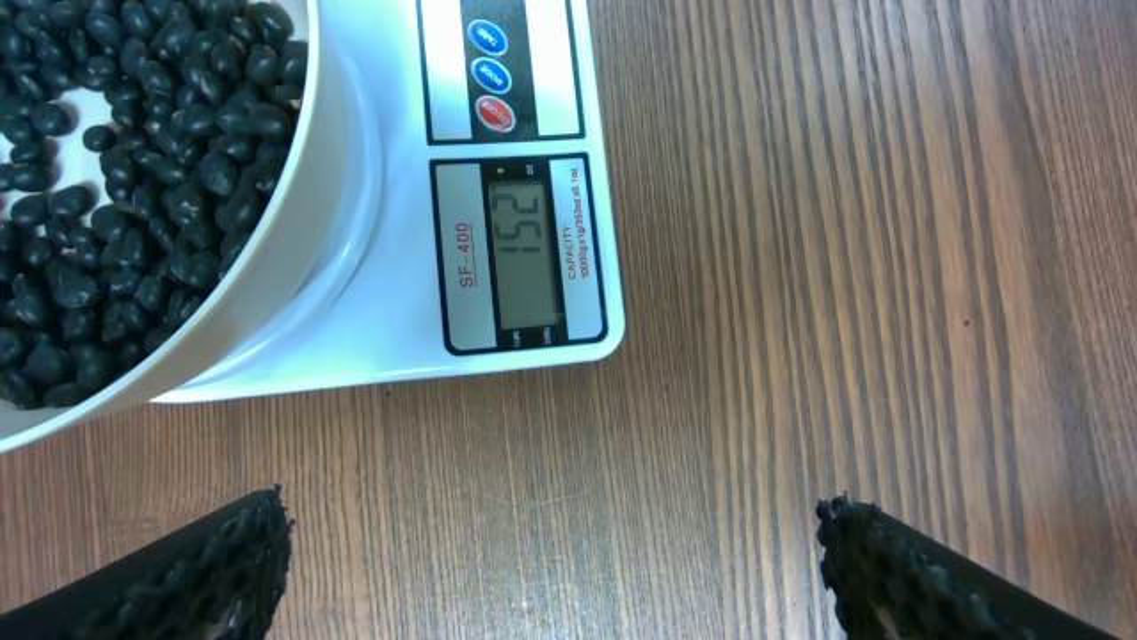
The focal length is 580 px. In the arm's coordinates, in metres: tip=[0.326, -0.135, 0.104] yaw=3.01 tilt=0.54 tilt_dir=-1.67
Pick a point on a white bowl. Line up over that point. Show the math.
White bowl: pixel (262, 281)
Spot straight below the gripper: (572, 439)
Gap right in the image: about -0.065 m
Gap up in the image: about 0.043 m
Image right, in the arm's axes = (cos(yaw), sin(yaw)) = (cos(3.01), sin(3.01)) = (-0.991, 0.131)
Image up, in the arm's axes = (-sin(yaw), cos(yaw)) = (-0.131, -0.991)
Move = gap right * image right + gap up * image up = -0.065 * (-0.991, 0.131) + 0.043 * (-0.131, -0.991) = (0.059, -0.051) m
New position = tip + move = (0.326, -0.135) + (0.059, -0.051) = (0.385, -0.186) m
Distance to move = sqrt(0.059^2 + (-0.051)^2) = 0.078 m
Lined up before the move (within 0.02 m)? 0.078 >= 0.02, so no
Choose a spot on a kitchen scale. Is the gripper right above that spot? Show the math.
Kitchen scale: pixel (464, 283)
Spot straight below the gripper: (572, 439)
Gap right in the image: about -0.037 m
Gap up in the image: about 0.054 m
Image right, in the arm's axes = (cos(yaw), sin(yaw)) = (cos(3.01), sin(3.01)) = (-0.991, 0.131)
Image up, in the arm's axes = (-sin(yaw), cos(yaw)) = (-0.131, -0.991)
Move = gap right * image right + gap up * image up = -0.037 * (-0.991, 0.131) + 0.054 * (-0.131, -0.991) = (0.030, -0.058) m
New position = tip + move = (0.326, -0.135) + (0.030, -0.058) = (0.356, -0.193) m
Distance to move = sqrt(0.030^2 + (-0.058)^2) = 0.065 m
Lined up (within 0.02 m)? 0.065 >= 0.02, so no
